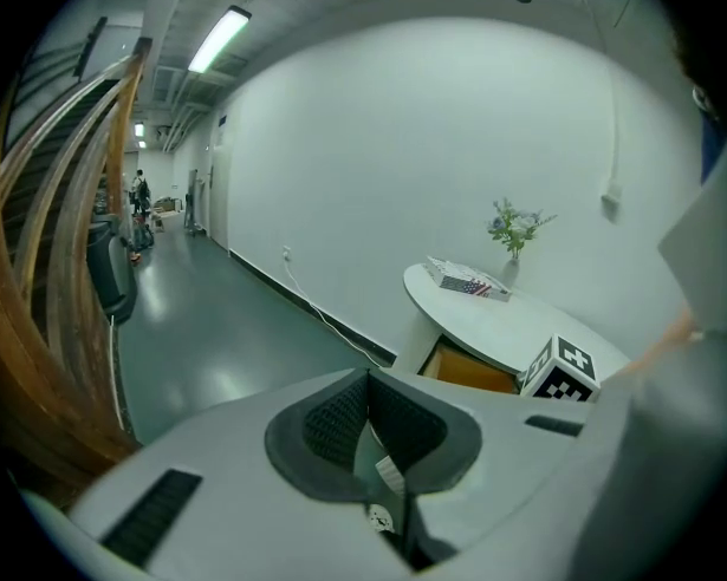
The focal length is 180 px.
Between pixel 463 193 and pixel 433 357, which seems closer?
pixel 433 357

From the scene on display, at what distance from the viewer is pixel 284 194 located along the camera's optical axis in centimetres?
116.0

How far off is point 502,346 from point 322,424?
0.34 metres

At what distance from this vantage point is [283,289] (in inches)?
58.30

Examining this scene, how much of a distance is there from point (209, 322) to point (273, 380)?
0.67 m

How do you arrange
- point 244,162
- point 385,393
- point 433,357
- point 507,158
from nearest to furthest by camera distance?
point 385,393 < point 433,357 < point 507,158 < point 244,162

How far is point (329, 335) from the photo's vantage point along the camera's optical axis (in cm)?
123.9

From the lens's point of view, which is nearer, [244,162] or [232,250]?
[244,162]

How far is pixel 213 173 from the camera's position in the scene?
69.06 inches

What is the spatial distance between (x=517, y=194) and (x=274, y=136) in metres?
1.66

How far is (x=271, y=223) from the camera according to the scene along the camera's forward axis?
1.33 meters

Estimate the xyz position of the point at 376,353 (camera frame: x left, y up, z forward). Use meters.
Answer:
(-0.086, -0.420, 1.147)

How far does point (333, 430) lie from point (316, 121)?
142.0 centimetres

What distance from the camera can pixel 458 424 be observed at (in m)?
0.05

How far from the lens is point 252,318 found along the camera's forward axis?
118.9 centimetres

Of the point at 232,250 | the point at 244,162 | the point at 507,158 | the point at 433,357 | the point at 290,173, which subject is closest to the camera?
the point at 433,357

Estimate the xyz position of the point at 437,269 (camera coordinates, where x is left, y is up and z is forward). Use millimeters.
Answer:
(-206, 57, 471)

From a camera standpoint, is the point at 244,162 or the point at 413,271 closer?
the point at 413,271

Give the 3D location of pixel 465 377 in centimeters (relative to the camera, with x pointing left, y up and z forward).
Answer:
(-27.2, -23.6, 41.8)

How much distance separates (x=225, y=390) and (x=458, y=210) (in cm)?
139.7

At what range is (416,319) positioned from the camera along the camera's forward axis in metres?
0.53

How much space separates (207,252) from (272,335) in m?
1.80

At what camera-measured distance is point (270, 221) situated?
1.33 m
